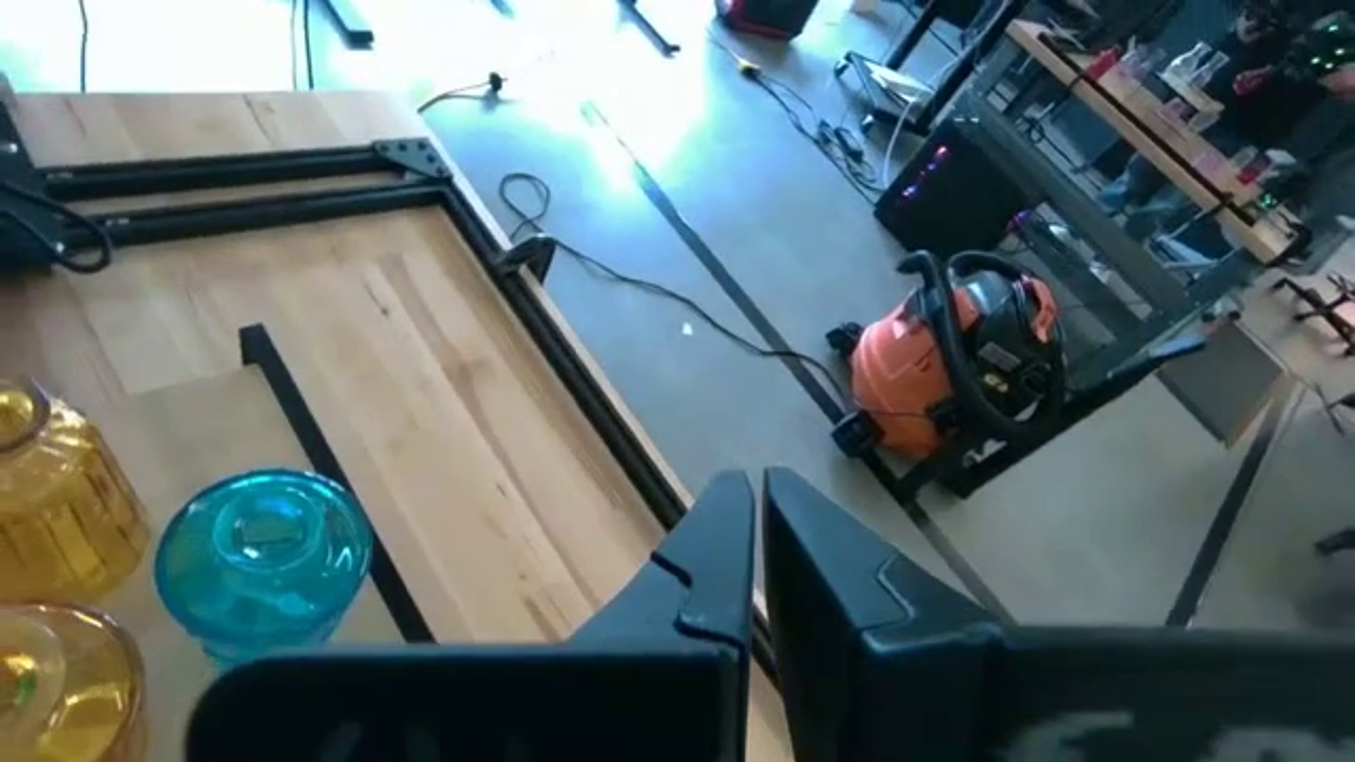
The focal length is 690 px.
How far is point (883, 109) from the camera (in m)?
3.544
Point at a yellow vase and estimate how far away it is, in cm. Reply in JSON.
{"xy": [73, 517], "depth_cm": 24.5}
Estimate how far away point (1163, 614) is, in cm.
226.9
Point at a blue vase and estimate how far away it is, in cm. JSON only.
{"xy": [265, 542], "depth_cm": 24.4}
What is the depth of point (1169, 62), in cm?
269.5
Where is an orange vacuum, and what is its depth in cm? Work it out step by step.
Pixel: (958, 360)
Edges: (846, 358), (1062, 349)
Apparent span = sqrt((1062 - 846)^2 + (358 - 349)^2) = 216 px
Actual span: about 58.5 cm
Depth = focal length * actual span / apparent span = 690 * 58.5 / 216 = 186.9 cm
